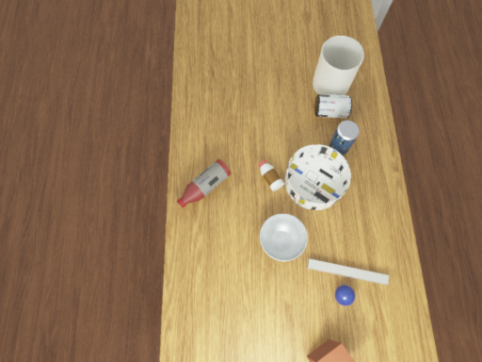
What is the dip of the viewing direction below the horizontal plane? approx. 70°
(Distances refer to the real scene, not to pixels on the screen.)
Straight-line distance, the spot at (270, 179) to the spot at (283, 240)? approx. 0.190 m
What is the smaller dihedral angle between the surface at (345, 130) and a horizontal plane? approx. 1°
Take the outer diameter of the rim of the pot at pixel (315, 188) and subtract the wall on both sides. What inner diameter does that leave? approx. 0.188 m
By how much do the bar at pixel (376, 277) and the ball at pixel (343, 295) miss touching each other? approx. 0.028 m
